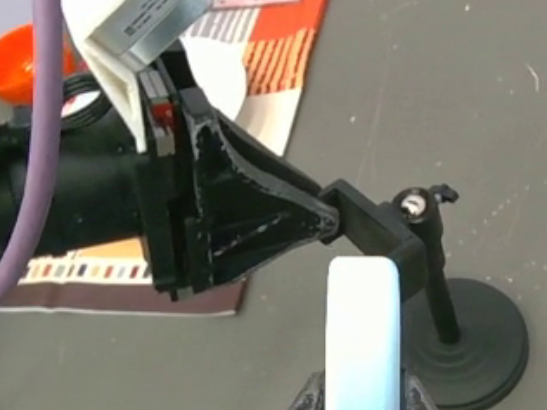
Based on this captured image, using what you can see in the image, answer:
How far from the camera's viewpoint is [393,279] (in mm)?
114

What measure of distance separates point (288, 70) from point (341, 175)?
17.1 centimetres

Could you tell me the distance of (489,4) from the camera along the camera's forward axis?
733 mm

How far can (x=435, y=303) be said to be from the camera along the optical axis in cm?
43.9

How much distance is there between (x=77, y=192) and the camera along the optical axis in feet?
0.952

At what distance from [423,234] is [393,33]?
0.432 metres

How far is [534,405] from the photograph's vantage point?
44.7 cm

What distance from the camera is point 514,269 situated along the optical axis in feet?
1.711

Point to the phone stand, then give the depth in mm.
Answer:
(475, 355), 470 mm

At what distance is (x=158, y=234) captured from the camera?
0.302m

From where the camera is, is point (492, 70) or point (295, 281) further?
point (492, 70)

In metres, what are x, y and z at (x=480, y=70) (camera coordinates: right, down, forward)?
(0.206, -0.135, 0.674)

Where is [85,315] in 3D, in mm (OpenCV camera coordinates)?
(-171, 104, 652)

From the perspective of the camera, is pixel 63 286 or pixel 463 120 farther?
pixel 63 286

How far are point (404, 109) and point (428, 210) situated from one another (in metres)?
0.323

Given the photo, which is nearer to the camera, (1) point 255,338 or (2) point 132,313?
(1) point 255,338

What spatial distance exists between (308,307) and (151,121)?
1.068 ft

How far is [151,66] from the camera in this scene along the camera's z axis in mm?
290
